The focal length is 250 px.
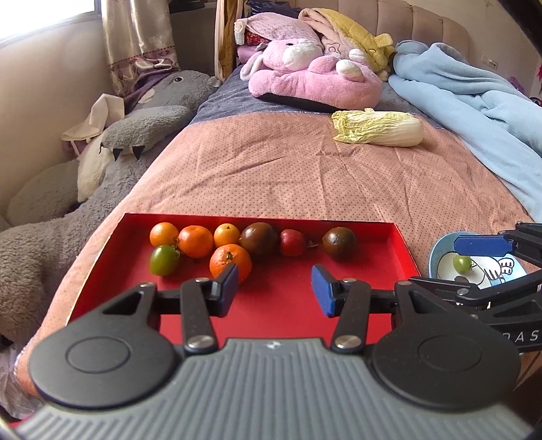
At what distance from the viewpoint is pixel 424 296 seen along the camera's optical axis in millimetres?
79

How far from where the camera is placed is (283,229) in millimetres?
281

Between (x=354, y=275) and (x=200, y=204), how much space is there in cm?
21.2

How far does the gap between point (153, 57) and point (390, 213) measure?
4.646ft

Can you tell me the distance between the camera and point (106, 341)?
0.05m

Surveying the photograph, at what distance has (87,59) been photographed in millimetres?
852

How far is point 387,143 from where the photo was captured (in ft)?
1.59

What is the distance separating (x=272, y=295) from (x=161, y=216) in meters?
0.15

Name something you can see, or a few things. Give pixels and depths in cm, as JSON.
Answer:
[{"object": "napa cabbage", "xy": [379, 128], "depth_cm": 46.9}, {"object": "small red fruit", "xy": [292, 242], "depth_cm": 26.1}, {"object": "pink plush toy", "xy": [315, 78], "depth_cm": 55.4}, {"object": "light blue blanket", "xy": [474, 95], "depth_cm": 59.9}, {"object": "pink dotted bedspread", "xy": [288, 169], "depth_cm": 40.3}, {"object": "red tray", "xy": [281, 305], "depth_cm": 23.0}]

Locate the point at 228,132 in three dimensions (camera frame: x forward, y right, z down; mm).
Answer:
(477, -92, -151)

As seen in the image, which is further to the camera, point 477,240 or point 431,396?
point 477,240

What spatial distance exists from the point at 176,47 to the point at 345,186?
145.5 cm

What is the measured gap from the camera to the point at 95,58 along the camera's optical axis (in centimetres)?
90.5

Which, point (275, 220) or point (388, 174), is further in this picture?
point (388, 174)

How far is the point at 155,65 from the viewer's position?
42.72 inches

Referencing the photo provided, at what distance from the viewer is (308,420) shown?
0.04 meters

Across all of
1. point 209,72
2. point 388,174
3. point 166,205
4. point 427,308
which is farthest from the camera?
point 209,72

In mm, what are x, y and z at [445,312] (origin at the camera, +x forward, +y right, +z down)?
(63, 55, 34)
